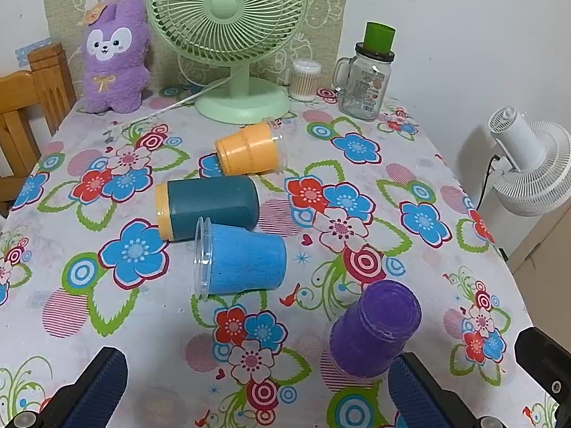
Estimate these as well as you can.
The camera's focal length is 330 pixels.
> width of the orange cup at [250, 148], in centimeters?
Somewhere near 7.9 cm.
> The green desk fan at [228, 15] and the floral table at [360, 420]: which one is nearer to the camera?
The floral table is nearer.
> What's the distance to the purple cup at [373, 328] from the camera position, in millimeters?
I'd estimate 234 mm.
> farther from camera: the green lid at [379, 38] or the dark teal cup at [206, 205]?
I'd go with the green lid.
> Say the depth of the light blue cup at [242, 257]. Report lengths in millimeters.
Roughly 291 mm.
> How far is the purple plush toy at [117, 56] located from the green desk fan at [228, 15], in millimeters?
My estimate is 246 mm.
